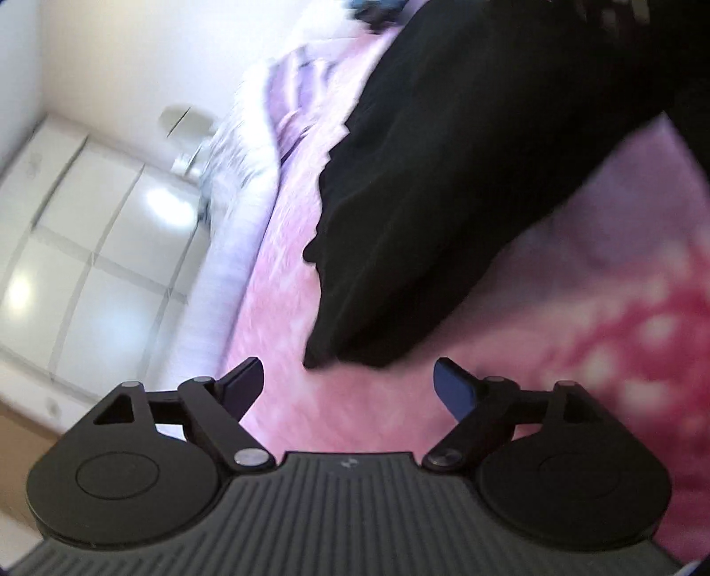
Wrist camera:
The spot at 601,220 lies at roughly 11.9 cm from the camera.
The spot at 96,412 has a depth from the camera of 6.7 cm.
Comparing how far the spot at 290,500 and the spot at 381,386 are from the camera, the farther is the spot at 381,386.
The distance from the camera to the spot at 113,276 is 173.4 cm.
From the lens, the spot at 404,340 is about 19.8 cm away.
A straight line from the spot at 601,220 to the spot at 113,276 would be 231.7 cm long.
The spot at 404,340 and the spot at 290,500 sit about 15.3 cm from each other.
